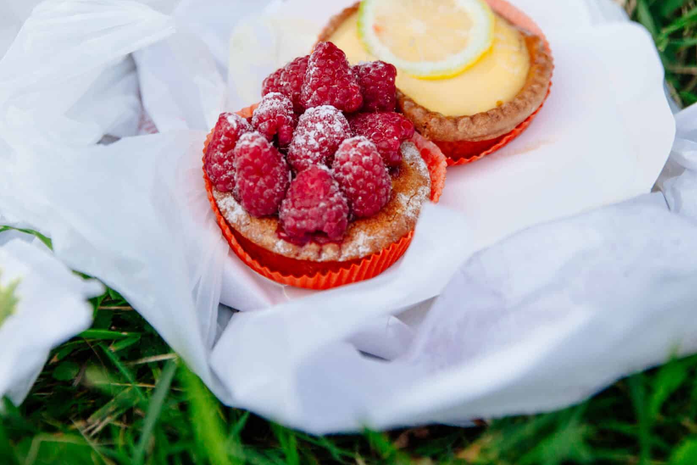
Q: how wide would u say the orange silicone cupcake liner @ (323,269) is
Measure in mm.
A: It's about 69mm across.
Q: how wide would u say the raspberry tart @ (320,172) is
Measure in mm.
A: It's about 77mm across.
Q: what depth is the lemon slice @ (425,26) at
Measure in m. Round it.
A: 0.36m.
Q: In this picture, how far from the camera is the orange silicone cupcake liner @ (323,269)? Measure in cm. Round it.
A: The camera is 31cm from the orange silicone cupcake liner @ (323,269).
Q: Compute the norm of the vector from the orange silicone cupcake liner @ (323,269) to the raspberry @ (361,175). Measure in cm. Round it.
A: Straight line: 4cm.
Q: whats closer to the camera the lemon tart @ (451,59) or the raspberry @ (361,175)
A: Pretty sure it's the raspberry.
